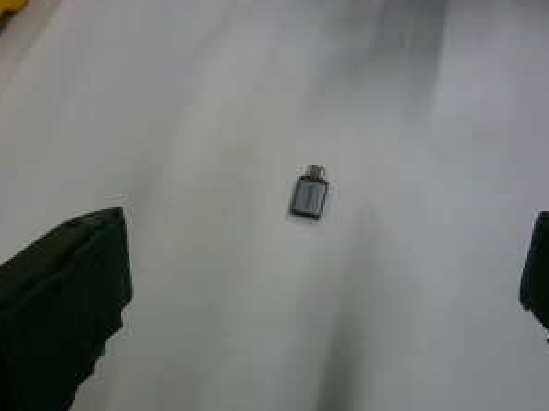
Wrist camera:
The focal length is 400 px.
I'd like to know the width of the adapter. (in cm) Answer in a sentence.
The true width of the adapter is 1.6 cm.
How far is the adapter from where the picture was taken (cm)? Answer in a sentence.
In camera coordinates, the adapter has a depth of 18.9 cm.
I'd like the real length of the adapter, please. (in cm) Answer in a sentence.
From one end to the other, the adapter is roughly 2.7 cm.
